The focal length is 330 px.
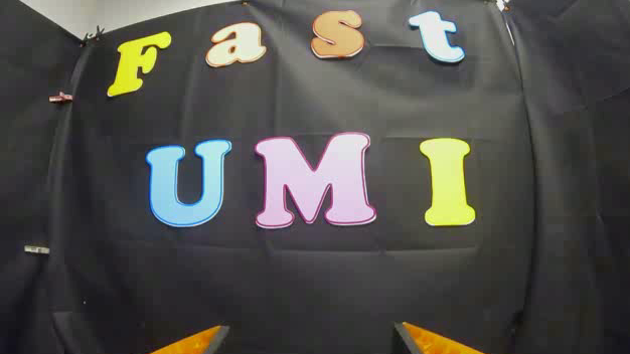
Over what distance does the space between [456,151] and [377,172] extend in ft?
0.934

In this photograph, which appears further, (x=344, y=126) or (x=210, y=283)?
(x=344, y=126)

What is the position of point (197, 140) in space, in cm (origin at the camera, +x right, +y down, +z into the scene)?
(-40.5, -15.0, 108.8)

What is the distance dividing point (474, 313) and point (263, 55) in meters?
1.297

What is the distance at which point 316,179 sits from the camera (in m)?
1.006

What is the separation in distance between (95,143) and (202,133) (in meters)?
0.506

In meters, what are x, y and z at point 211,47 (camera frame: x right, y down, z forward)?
(-0.430, -0.629, 1.247)

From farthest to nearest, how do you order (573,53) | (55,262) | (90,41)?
(90,41) > (55,262) > (573,53)

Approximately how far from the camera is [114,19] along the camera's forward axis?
1484 millimetres

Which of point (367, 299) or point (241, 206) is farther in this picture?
point (241, 206)

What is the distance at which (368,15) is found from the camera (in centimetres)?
127.4

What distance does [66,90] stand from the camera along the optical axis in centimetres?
125.5

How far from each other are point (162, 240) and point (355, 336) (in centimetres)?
71.1

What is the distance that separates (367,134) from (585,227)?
790mm

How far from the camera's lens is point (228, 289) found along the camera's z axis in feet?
3.089

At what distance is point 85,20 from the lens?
1.450 meters

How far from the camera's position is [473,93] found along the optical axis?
1.099m

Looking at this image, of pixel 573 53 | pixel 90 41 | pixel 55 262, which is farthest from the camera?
pixel 90 41

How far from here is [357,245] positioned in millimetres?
936

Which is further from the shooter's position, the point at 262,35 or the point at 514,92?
the point at 262,35

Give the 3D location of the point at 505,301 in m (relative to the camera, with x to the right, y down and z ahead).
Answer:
(0.630, 0.457, 0.881)

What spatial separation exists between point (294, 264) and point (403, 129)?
0.607 m

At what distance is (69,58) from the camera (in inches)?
50.57
